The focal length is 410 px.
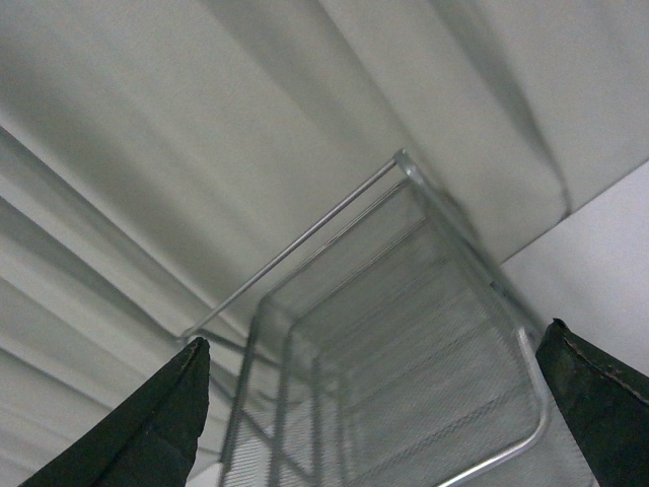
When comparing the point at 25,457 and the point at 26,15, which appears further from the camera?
the point at 25,457

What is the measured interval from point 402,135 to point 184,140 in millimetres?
241

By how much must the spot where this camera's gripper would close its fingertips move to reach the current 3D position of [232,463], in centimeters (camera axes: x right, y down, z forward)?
(-8.6, 16.0, 24.0)

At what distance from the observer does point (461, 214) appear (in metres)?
0.51

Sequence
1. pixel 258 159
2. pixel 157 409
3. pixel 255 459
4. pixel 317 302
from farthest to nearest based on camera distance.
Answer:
pixel 317 302 → pixel 258 159 → pixel 255 459 → pixel 157 409

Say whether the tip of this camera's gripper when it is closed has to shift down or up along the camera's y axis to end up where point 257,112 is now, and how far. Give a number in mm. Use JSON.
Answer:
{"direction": "up", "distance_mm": 168}

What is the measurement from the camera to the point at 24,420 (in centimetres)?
59.7

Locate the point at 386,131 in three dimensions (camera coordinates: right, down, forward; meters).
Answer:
(0.069, -0.130, 0.448)

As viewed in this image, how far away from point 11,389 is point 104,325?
0.19 m

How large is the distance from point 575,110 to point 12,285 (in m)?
0.67

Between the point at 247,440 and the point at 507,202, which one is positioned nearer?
the point at 247,440

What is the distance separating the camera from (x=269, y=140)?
17.56 inches

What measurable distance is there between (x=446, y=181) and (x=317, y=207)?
15.7cm

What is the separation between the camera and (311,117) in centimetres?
43.7

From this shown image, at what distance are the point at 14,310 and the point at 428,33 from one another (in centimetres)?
58.1

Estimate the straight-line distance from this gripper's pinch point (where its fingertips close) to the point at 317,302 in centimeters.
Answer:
45.9

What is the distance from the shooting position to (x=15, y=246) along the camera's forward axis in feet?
1.50

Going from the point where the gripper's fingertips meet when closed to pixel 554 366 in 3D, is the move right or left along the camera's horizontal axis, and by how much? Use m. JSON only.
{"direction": "right", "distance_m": 0.045}

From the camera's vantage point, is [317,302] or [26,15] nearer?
[26,15]

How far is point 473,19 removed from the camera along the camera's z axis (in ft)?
1.26

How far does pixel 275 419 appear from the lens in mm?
411

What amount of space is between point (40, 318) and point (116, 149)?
254 mm

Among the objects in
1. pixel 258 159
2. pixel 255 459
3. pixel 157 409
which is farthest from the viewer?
pixel 258 159

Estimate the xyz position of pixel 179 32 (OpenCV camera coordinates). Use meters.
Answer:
(-0.140, -0.208, 0.387)

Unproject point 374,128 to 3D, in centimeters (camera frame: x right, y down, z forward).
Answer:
(5.5, -13.3, 44.7)

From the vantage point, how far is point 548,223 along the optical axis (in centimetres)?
51.7

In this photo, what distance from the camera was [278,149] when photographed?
1.482ft
